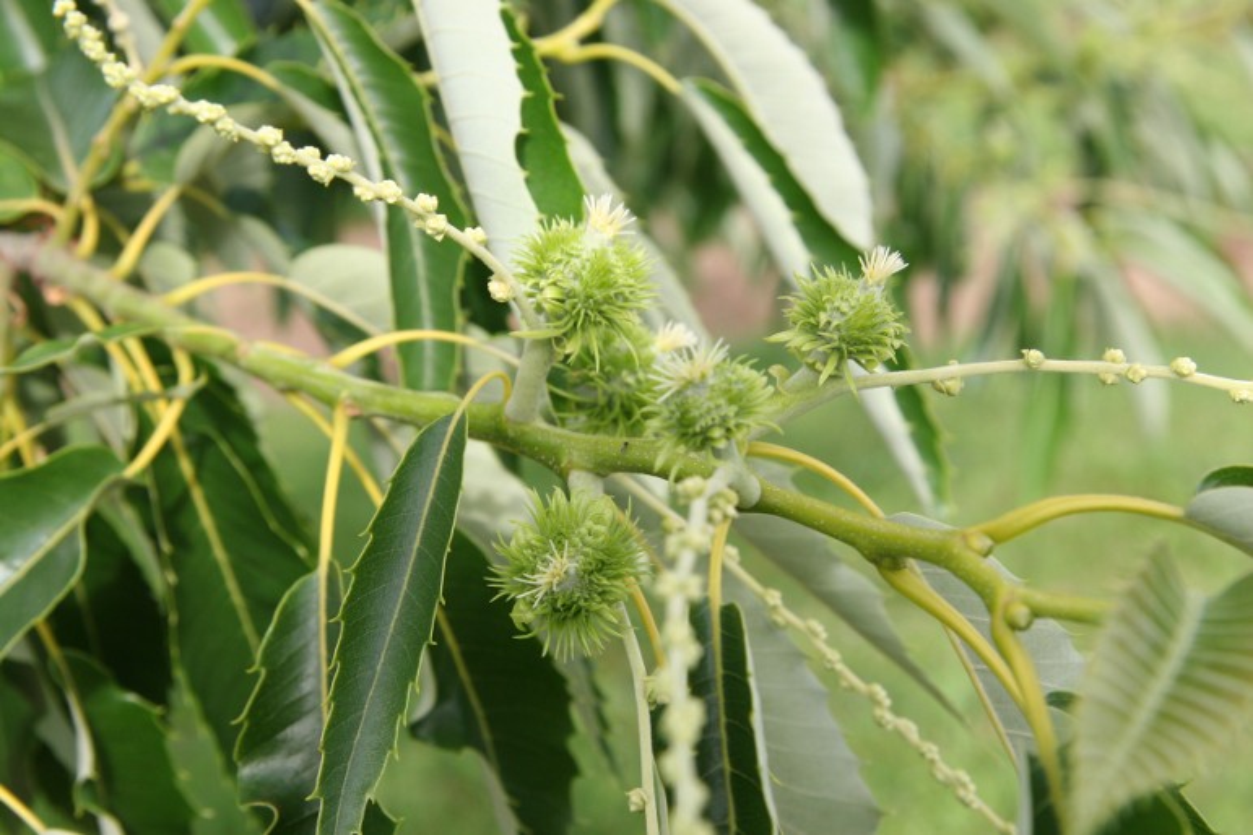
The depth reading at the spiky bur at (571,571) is 244 millimetres.
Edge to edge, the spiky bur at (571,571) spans 24 millimetres.
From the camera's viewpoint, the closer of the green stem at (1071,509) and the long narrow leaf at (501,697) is the green stem.
